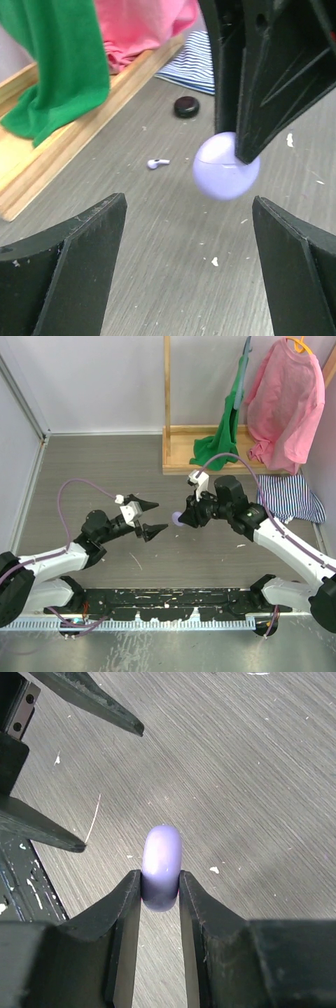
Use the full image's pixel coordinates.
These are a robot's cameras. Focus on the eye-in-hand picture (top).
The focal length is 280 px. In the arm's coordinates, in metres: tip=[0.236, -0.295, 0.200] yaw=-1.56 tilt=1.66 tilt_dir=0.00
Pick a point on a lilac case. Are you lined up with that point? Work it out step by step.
Lilac case: at (225, 166)
Going straight down, the gripper lands at: (208, 310)
Offset right in the image ≈ 0.023 m
Offset up in the image ≈ 0.031 m
Image right, in the arm's axes = (cos(yaw), sin(yaw)) = (cos(-1.56), sin(-1.56)) = (0.011, -1.000)
Image up, in the arm's axes = (-sin(yaw), cos(yaw)) = (1.000, 0.011)
Move = offset right × image right + offset up × image up = 0.023 × (0.011, -1.000) + 0.031 × (1.000, 0.011) = (0.031, -0.023) m
Goal = tip + move = (0.236, -0.295) + (0.031, -0.023) = (0.267, -0.318) m
Length of the move = √(0.031² + (-0.023)²) = 0.039 m
Lined up (within 0.02 m)? 0.039 ≥ 0.02, so no
